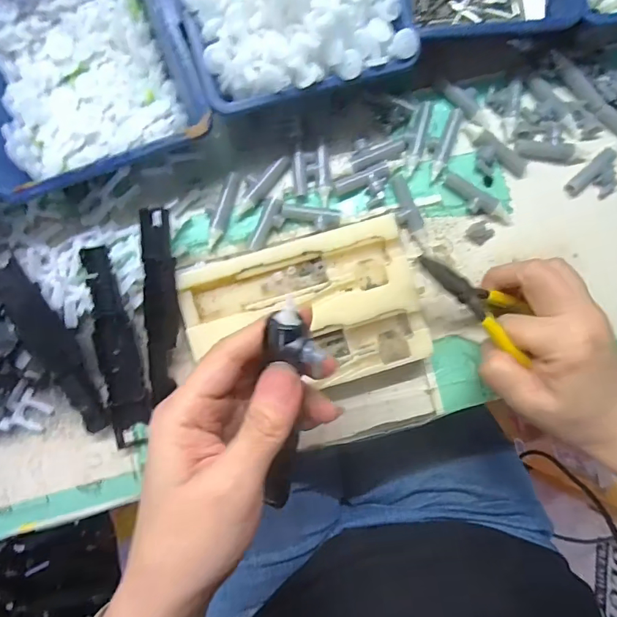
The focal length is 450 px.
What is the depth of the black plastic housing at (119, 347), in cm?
26.5
